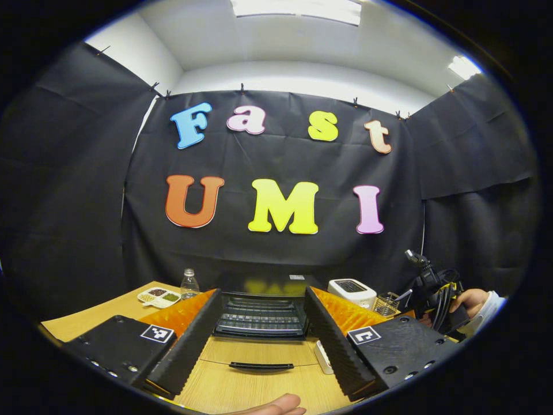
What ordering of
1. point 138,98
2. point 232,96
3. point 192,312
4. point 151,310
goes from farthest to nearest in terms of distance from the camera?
point 232,96 → point 138,98 → point 151,310 → point 192,312

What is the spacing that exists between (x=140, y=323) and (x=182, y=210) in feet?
2.792

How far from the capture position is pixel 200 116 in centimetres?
89.2

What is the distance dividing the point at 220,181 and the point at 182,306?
0.819m

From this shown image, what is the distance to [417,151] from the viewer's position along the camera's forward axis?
848 mm

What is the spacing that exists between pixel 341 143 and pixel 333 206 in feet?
1.410

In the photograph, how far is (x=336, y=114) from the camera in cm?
98.1

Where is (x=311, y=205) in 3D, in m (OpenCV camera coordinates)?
(0.170, -0.012, 0.885)

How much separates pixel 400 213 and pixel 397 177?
0.230 m

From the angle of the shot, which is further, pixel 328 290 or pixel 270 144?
pixel 270 144

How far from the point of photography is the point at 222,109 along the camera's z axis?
0.918 meters

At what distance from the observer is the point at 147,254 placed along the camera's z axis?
0.750 meters

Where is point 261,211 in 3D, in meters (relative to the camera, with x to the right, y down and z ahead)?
(-0.068, 0.020, 0.857)

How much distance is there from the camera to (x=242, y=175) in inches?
34.80

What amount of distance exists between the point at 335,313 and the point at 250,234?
2.463 feet

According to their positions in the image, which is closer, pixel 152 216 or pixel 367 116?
pixel 152 216

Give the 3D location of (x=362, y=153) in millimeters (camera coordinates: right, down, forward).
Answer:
(495, -350, 932)

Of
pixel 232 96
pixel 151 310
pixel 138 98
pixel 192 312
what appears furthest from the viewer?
pixel 232 96

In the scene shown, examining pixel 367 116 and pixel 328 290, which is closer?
pixel 328 290

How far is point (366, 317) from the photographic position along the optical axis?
0.083 metres

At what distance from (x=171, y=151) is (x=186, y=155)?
10.3cm

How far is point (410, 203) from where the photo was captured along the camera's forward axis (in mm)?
823

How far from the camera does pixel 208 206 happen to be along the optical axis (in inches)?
32.80
